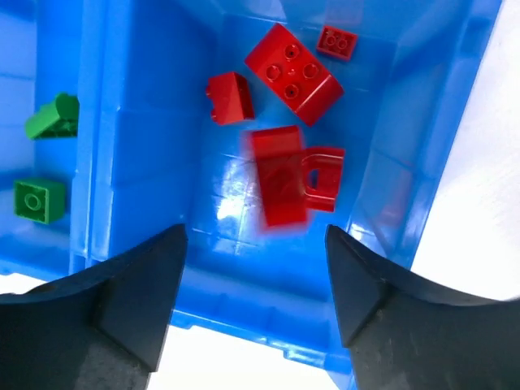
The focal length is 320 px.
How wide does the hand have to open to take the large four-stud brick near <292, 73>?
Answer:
1.3 in
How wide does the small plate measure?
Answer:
0.9 in
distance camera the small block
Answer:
8.2 in
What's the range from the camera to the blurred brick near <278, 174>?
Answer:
7.6 in
